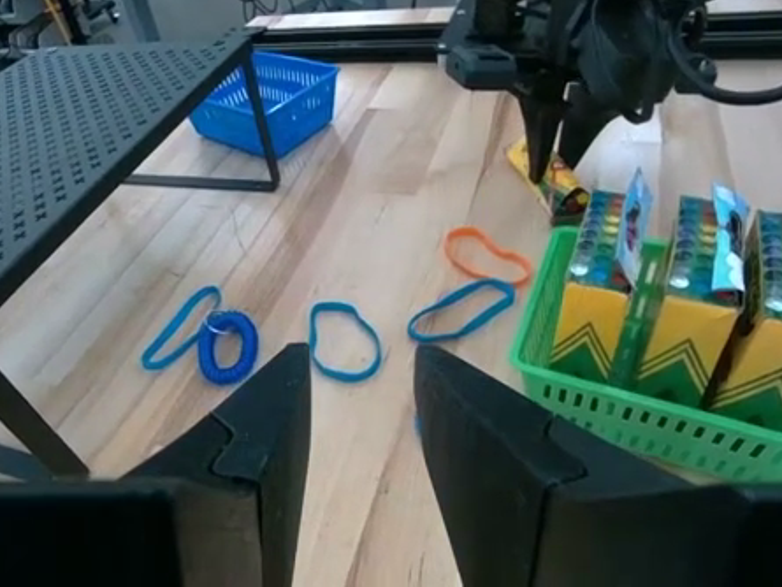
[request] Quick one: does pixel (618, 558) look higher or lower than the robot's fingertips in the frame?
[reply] Lower
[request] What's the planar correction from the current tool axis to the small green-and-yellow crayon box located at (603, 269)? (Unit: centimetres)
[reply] Right: 11.3 cm and down: 2.5 cm
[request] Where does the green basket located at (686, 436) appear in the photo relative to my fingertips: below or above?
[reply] Below
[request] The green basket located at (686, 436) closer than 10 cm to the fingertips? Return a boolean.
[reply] False
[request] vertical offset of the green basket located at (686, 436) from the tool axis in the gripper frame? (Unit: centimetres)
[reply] Down: 9.6 cm
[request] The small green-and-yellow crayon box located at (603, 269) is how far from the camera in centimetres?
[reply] 24.2 cm
